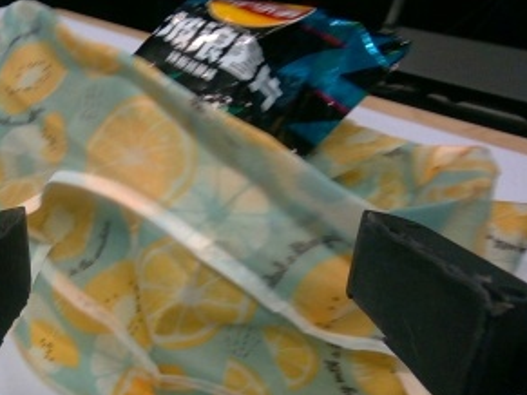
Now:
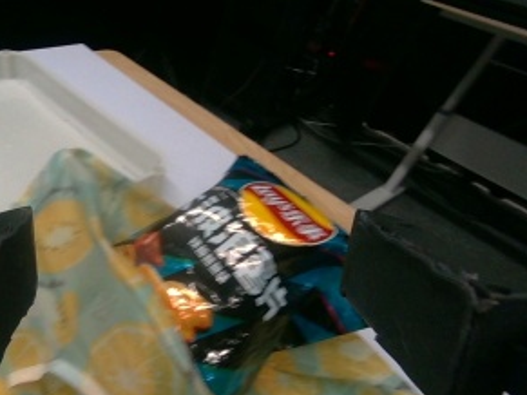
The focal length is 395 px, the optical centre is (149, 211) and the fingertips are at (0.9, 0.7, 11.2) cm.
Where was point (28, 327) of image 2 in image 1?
[16, 172]
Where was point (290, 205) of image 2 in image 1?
[262, 4]
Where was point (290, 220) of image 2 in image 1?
[265, 10]
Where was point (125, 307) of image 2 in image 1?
[113, 91]
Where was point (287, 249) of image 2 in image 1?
[267, 31]
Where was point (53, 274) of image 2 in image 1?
[31, 107]
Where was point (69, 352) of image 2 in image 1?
[65, 164]
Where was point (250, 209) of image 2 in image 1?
[222, 11]
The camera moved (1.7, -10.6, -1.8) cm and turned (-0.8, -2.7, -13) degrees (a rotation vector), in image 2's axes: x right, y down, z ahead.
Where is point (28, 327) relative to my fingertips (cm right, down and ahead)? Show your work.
In image 1: (16, 172)
Lens distortion: small
Corrected for the turn = (16, 172) rotated by (0.8, 2.7, 13) degrees = (49, 141)
Parallax in y = 141 - 327 = -186 px
Pixels from centre = 141 - 211 = -70 px
Depth = (focal length * move down - pixels from centre * move ahead) / parallax = (395 * (-10.6) - (-70) * (-1.8)) / (-186) = (-4187 - 126) / (-186) = -4313 / (-186) = 23.2 cm
Right of the camera = (x - centre x) * depth / focal length = (28 - 149) * 23.2 / 395 = -7.1 cm
Down from the camera = (y - centre y) * depth / focal length = (327 - 211) * 23.2 / 395 = 6.8 cm
From the fingertips = (right, down, depth) - fingertips = (-7.1, 6.8, 23.2) - (0.9, 0.7, 11.2) = (-8.0, 6.1, 12.0) cm
Between the fingers? no
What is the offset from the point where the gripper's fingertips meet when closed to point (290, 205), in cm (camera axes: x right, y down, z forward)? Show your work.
In image 1: (262, 4)
Lens distortion: small
Corrected for the turn = (262, 4) rotated by (0.8, 2.7, 13) degrees = (329, 27)
Parallax in y = 27 - 205 = -178 px
Pixels from centre = 27 - 211 = -184 px
Depth = (focal length * move down - pixels from centre * move ahead) / parallax = (395 * (-10.6) - (-184) * (-1.8)) / (-178) = (-4187 - 331.2) / (-178) = -4518.2 / (-178) = 25.4 cm
Right of the camera = (x - centre x) * depth / focal length = (290 - 149) * 25.4 / 395 = 9.1 cm
Down from the camera = (y - centre y) * depth / focal length = (205 - 211) * 25.4 / 395 = -0.4 cm
From the fingertips = (right, down, depth) - fingertips = (9.1, -0.4, 25.4) - (0.9, 0.7, 11.2) = (8.2, -1.1, 14.2) cm
Between the fingers? no
